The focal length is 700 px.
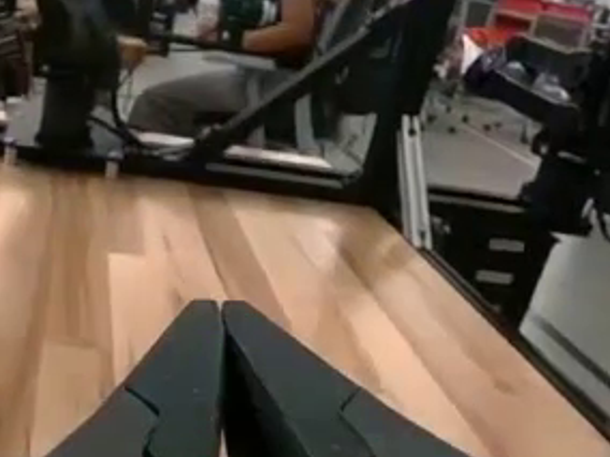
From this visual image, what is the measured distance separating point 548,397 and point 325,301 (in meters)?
0.171

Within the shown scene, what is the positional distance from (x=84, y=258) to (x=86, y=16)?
0.190m

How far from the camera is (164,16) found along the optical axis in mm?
582

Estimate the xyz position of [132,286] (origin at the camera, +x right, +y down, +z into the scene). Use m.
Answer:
(-0.132, 0.044, 0.515)

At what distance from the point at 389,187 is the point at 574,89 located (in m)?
0.247

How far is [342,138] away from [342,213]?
0.104m

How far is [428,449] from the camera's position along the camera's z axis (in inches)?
2.60

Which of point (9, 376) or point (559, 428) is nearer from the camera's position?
point (9, 376)

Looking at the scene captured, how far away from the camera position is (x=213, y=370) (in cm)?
7.9

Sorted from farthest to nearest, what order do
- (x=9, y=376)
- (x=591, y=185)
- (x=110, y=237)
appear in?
(x=591, y=185) > (x=110, y=237) > (x=9, y=376)

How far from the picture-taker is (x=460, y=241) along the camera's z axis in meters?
0.920

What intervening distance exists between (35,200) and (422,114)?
1.440 ft

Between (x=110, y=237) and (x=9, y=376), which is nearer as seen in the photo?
(x=9, y=376)

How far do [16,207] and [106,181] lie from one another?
0.445ft

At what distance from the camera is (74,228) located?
580mm

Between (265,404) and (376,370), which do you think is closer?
(265,404)

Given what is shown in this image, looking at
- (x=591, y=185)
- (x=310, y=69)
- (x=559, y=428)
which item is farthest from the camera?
(x=591, y=185)

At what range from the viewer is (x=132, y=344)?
17.41 inches

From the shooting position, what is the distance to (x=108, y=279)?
0.512 metres

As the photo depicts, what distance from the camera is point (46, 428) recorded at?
350mm

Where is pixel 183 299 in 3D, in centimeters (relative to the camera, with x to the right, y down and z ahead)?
(-9.2, 5.3, 51.9)

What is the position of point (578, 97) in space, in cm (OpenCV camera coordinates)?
(30.6, -15.2, 87.2)

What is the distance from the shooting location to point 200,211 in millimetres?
696
